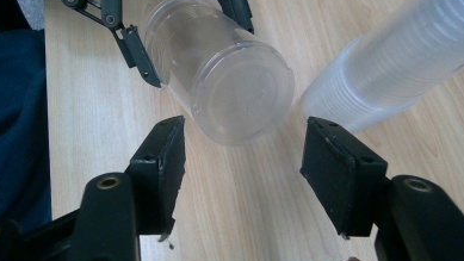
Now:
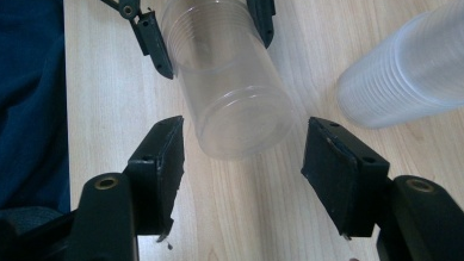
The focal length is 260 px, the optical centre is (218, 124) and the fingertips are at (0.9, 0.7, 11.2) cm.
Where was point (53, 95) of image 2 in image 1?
[34, 127]
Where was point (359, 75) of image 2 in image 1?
[317, 92]
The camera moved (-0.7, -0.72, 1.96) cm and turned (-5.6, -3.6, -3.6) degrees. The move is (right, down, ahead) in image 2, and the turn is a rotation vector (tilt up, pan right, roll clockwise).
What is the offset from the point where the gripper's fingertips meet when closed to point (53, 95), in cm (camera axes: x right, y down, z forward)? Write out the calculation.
In image 1: (34, 127)
Lens distortion: small
Without the rotation = (34, 127) rotated by (5.6, 3.6, 3.6) degrees = (58, 91)
Parallax in x = 58 − 53 = 5 px, too small to triangulate
Depth ≈ 27.6 cm
Right of the camera ≈ -17.8 cm
Down from the camera ≈ -3.1 cm
From the fingertips = (right, down, depth) − fingertips = (-17.8, -3.1, 27.6) − (0.9, 0.7, 11.2) = (-18.7, -3.8, 16.4) cm
Between the fingers? no
